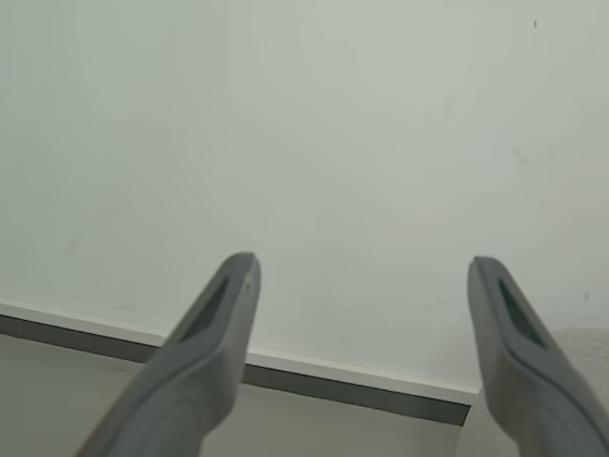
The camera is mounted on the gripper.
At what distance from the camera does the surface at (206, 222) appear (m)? Its depth is about 0.796 m.
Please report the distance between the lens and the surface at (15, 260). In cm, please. About 90.6 cm from the camera.
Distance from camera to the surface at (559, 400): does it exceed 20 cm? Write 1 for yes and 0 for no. 0
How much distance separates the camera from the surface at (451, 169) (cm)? Approximately 67.7 cm.
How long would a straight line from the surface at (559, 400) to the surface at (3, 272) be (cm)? 99.8 cm or so.
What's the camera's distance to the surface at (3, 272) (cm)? Estimated at 92.1 cm.
